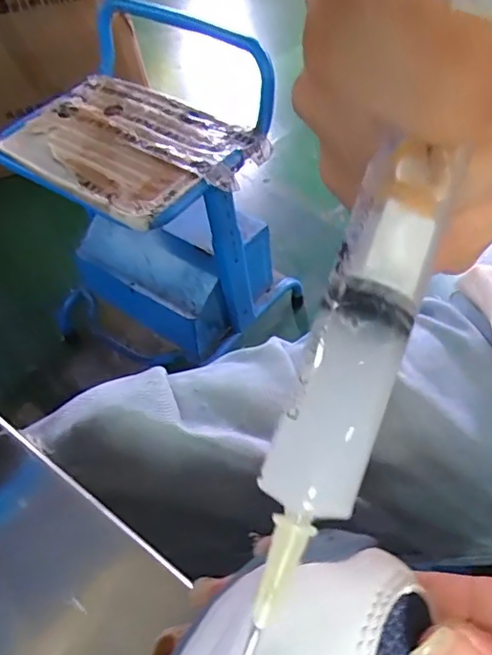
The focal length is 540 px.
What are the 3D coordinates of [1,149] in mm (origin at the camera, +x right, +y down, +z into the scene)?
(-374, -269, 935)

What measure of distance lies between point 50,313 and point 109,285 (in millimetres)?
278

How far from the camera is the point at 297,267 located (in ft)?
4.670

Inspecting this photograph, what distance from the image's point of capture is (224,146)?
88.9cm

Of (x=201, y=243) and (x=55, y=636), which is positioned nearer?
(x=55, y=636)

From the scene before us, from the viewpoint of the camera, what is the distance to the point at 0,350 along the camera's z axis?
1.279m

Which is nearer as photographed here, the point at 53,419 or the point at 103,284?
the point at 53,419

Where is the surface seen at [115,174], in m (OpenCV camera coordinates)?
(-0.188, -0.220, 0.864)

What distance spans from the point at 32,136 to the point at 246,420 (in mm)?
776

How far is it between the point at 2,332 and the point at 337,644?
4.345 ft

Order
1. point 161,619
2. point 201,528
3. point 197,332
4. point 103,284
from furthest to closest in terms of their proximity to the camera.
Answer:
point 103,284 → point 197,332 → point 201,528 → point 161,619

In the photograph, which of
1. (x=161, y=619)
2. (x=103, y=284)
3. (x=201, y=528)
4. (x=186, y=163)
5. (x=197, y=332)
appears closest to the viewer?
(x=161, y=619)

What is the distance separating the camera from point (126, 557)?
0.214 m

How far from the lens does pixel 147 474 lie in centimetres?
32.7

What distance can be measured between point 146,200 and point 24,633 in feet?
2.244

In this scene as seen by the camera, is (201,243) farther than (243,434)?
Yes

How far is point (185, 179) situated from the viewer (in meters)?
0.843

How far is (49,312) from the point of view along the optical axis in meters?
1.347

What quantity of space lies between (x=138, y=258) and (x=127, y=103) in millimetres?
269

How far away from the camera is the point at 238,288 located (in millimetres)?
1034

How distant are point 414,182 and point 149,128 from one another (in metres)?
0.906

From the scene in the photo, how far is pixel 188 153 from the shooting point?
88.4 cm

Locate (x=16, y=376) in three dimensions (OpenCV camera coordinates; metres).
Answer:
(-0.498, 0.121, 1.264)
